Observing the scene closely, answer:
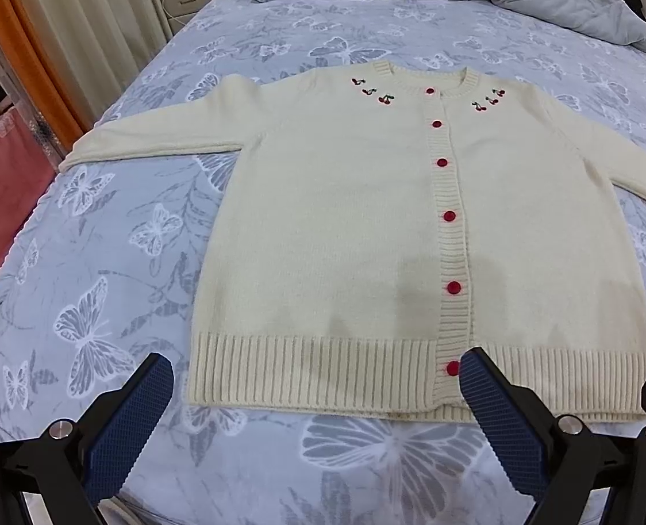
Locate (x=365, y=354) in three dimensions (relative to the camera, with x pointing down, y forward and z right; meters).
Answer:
(0.077, 0.289, 0.036)

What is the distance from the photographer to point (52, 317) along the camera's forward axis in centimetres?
33.4

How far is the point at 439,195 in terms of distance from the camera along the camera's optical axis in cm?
36.6

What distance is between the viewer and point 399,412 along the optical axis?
263mm

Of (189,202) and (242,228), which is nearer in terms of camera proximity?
(242,228)

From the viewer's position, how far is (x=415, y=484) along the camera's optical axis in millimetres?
234

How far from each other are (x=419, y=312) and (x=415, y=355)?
39 millimetres

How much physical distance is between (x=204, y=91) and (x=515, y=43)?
2.313ft

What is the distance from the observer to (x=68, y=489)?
0.147ft

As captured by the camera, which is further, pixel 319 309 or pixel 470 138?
pixel 470 138

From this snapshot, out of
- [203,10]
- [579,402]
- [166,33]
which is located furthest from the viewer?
[166,33]

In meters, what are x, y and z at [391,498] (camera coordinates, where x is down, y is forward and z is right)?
(0.186, 0.230, 0.055)

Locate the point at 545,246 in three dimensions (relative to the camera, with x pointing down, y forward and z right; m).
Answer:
(-0.014, 0.324, 0.238)

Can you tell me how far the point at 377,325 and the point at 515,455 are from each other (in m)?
0.228

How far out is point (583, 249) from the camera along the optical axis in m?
0.317

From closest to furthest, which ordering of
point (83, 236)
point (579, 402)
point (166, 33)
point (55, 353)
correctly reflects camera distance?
point (579, 402) < point (55, 353) < point (83, 236) < point (166, 33)

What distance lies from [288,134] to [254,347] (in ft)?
0.950

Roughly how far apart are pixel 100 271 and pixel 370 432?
0.344 meters

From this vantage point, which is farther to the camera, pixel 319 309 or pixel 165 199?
pixel 165 199

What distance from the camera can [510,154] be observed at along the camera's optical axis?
414mm

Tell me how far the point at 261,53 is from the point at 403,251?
1.799 feet

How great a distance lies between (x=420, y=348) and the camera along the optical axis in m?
0.284

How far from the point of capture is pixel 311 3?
2.629 feet
